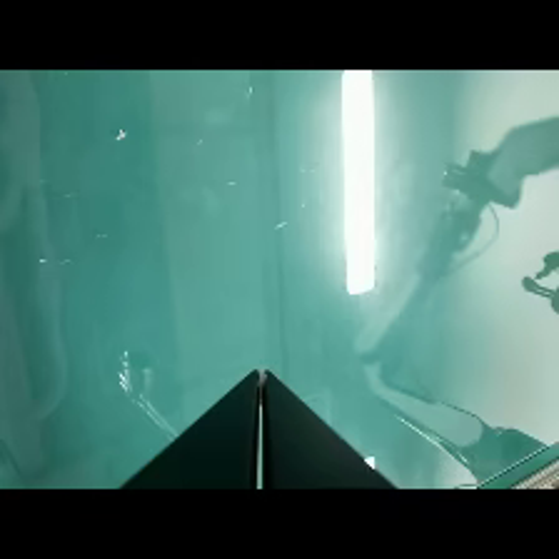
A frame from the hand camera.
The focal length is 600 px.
Prompt: Which is farther away in this picture, pixel column 86, row 103 or pixel column 530, row 313? Use a full sentence.
Response: For pixel column 86, row 103 versus pixel column 530, row 313, the deeper object is pixel column 530, row 313.

